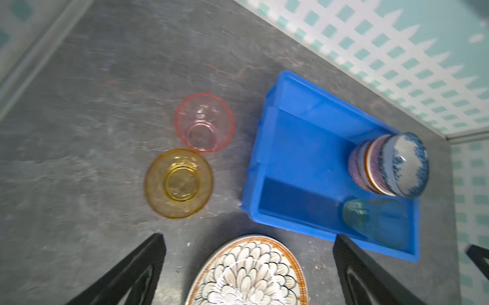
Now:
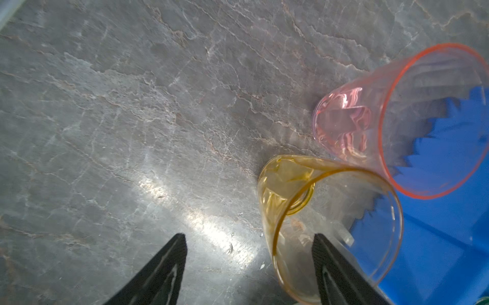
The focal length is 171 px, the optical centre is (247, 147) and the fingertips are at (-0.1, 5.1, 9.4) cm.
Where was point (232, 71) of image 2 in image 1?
[126, 134]
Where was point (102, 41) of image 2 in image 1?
[38, 146]
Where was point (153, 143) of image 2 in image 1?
[84, 191]
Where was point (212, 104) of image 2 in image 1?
[119, 155]
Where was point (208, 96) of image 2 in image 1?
[115, 152]
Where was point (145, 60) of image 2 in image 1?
[69, 147]
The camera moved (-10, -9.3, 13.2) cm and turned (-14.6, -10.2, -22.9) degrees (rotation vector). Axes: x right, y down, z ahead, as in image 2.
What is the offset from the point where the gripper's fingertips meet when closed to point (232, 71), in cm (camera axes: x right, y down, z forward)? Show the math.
Same point in image 1: (126, 134)
Lens distortion: small
Without the rotation = (126, 134) rotated by (14.6, 10.2, 22.9) degrees = (181, 52)
Shift in x = 181 - 232 = -51 px
Pixels from centre = 181 - 247 = -66 px
Depth = (focal length * move right - pixels from centre * move ahead) / shift = (171 * (-10) - (-66) * 13.2) / (-51) = (-1710 - (-871.2)) / (-51) = -838.8 / (-51) = 16.4 cm
Right of the camera ~ -1.5 cm
Down from the camera ~ -6.8 cm
From the fingertips = (right, down, depth) - fingertips = (-1.5, -6.8, 16.4) - (-0.1, 5.1, 9.4) = (-1.4, -11.9, 7.0) cm
Would closing now pinch that exact spot? no
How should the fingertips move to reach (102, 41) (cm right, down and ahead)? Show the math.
Same point in image 1: (38, 146)
Lens distortion: small
Without the rotation = (38, 146) rotated by (14.6, 10.2, 22.9) degrees = (109, 37)
Shift in x = 109 - 102 = 7 px, too small to triangulate
Estimated depth ~ 14.3 cm
Right of the camera ~ -12.2 cm
Down from the camera ~ -8.3 cm
From the fingertips = (right, down, depth) - fingertips = (-12.2, -8.3, 14.3) - (-0.1, 5.1, 9.4) = (-12.1, -13.4, 4.9) cm
Would closing now pinch that exact spot? no
